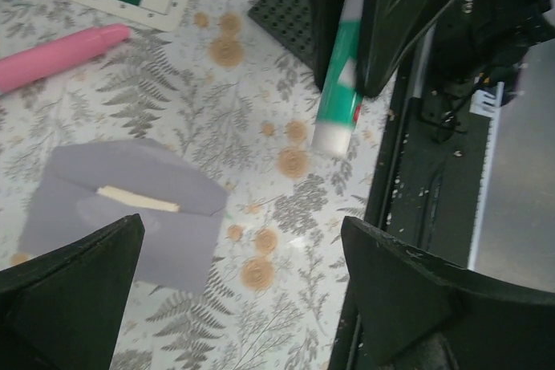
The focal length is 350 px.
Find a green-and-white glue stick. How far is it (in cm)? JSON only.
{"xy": [340, 101], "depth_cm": 15.8}
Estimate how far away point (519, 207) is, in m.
0.471
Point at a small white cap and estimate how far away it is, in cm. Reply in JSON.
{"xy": [330, 143], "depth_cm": 16.1}
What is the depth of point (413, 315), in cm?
8.6
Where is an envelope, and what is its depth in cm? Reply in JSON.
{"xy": [135, 165], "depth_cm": 42.4}
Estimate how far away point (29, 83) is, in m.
0.425
